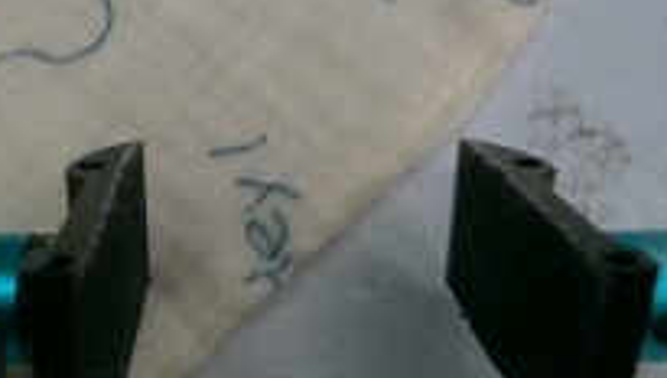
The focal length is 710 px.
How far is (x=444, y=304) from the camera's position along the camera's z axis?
0.368 ft

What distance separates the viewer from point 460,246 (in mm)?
105

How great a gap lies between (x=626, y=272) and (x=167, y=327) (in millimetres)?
63

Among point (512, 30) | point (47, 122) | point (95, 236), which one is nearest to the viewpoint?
point (95, 236)

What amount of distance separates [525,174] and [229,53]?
0.063 meters

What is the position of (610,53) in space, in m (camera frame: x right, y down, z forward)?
(0.050, -0.025, 0.140)

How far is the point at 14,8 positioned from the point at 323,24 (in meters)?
0.059

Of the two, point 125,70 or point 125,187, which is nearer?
point 125,187

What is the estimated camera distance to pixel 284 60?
0.423ft

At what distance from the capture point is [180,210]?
0.113 metres

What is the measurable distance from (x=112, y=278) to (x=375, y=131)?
0.204 feet

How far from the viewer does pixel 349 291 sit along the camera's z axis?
11.1 centimetres

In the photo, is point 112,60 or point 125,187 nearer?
point 125,187

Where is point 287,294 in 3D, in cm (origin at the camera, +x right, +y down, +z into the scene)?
(-0.7, 1.6, 10.9)

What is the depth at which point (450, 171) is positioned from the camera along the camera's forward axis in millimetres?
123

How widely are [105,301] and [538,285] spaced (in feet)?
0.150

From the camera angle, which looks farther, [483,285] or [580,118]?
[580,118]

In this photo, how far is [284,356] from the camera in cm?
10.5

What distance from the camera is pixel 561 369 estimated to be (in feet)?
0.250

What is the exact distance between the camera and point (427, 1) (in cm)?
14.0

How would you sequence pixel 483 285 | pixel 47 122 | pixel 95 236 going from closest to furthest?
pixel 95 236 → pixel 483 285 → pixel 47 122

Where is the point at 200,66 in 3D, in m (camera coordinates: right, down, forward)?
(-0.024, -0.022, 0.126)

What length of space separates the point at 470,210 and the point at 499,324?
0.048ft
